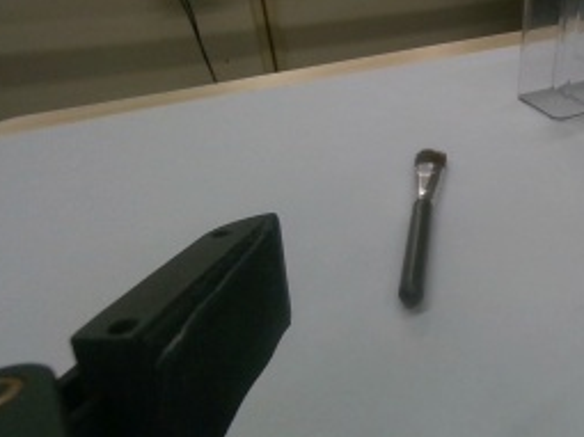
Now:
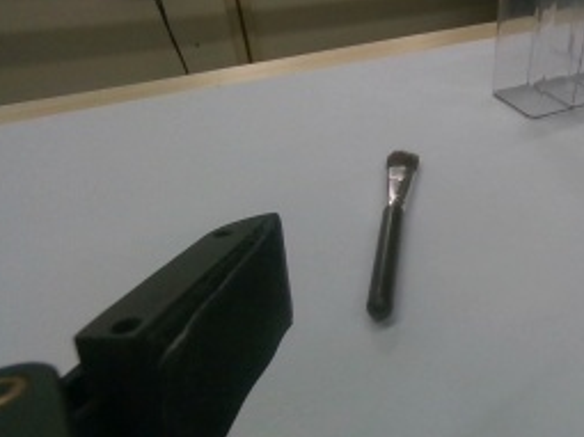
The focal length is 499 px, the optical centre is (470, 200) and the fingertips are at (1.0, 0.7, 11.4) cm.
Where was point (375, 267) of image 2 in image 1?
[405, 258]
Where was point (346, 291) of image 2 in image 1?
[377, 280]
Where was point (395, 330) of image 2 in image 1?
[425, 317]
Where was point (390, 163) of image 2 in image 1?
[419, 161]
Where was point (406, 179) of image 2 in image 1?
[434, 175]
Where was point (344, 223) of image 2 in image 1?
[373, 216]
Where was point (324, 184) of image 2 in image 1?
[352, 181]
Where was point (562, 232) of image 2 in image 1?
out of view
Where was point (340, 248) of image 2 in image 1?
[369, 240]
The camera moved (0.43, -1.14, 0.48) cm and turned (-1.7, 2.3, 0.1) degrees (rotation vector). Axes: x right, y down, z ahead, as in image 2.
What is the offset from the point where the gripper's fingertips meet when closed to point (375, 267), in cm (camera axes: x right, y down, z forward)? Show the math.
Match in image 1: (405, 258)
Lens distortion: small
Without the rotation = (405, 258) rotated by (1.7, -2.3, -0.1) degrees = (385, 243)
Disparity in y = 243 − 267 = -24 px
Pixels from centre = 243 − 200 = 43 px
Depth = (focal length × move down − pixels from centre × move ahead) ÷ disparity = (499 × (-1.14) − 43 × 0.48) ÷ (-24) = (-568.86 − 20.64) ÷ (-24) = -589.5 ÷ (-24) = 24.6 cm
Right of the camera = (x − centre x) × depth ÷ focal length = (375 − 470) × 24.6 ÷ 499 = -4.7 cm
Down from the camera = (y − centre y) × depth ÷ focal length = (267 − 200) × 24.6 ÷ 499 = 3.3 cm
Offset = (right, down, depth) − fingertips = (-4.7, 3.3, 24.6) − (1.0, 0.7, 11.4) = (-5.7, 2.6, 13.2) cm
Would the fingertips close on that exact spot? no
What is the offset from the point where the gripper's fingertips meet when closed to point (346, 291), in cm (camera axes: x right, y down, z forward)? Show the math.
Match in image 1: (377, 280)
Lens distortion: small
Without the rotation = (377, 280) rotated by (1.7, -2.3, -0.1) degrees = (357, 266)
Disparity in y = 266 − 291 = -25 px
Pixels from centre = 266 − 200 = 66 px
Depth = (focal length × move down − pixels from centre × move ahead) ÷ disparity = (499 × (-1.14) − 66 × 0.48) ÷ (-25) = (-568.86 − 31.68) ÷ (-25) = -600.54 ÷ (-25) = 24.0 cm
Right of the camera = (x − centre x) × depth ÷ focal length = (346 − 470) × 24.0 ÷ 499 = -6.0 cm
Down from the camera = (y − centre y) × depth ÷ focal length = (291 − 200) × 24.0 ÷ 499 = 4.4 cm
Offset = (right, down, depth) − fingertips = (-6.0, 4.4, 24.0) − (1.0, 0.7, 11.4) = (-7.0, 3.7, 12.6) cm
Would the fingertips close on that exact spot? no
